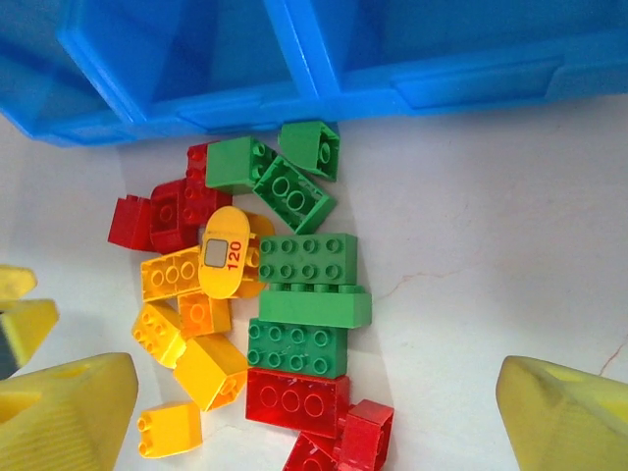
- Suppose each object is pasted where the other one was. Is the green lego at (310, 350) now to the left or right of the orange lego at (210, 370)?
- left
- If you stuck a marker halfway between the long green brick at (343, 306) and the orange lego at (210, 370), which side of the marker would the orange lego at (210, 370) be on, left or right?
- left
